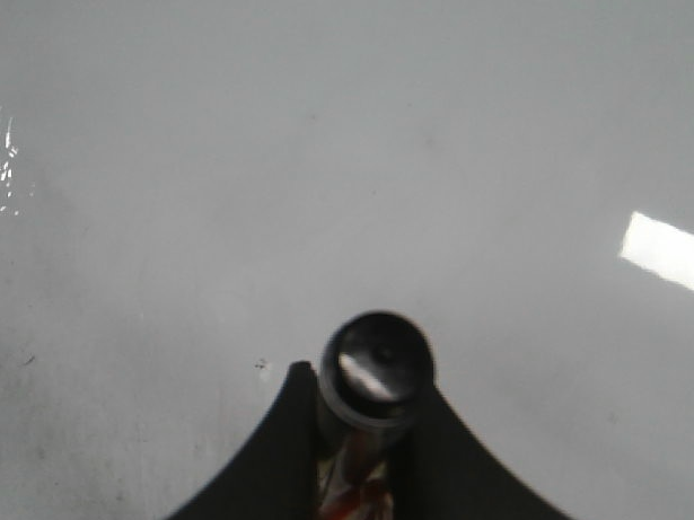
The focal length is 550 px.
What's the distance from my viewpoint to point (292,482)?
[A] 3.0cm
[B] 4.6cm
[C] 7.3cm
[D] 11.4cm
C

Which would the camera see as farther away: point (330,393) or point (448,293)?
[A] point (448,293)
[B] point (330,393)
A

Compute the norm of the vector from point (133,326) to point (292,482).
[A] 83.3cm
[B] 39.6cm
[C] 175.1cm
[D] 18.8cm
D

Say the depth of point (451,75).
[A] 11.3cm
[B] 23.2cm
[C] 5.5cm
B

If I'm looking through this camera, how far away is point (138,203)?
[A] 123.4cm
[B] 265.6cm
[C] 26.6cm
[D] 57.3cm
C

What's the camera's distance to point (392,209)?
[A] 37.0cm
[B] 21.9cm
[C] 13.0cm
B

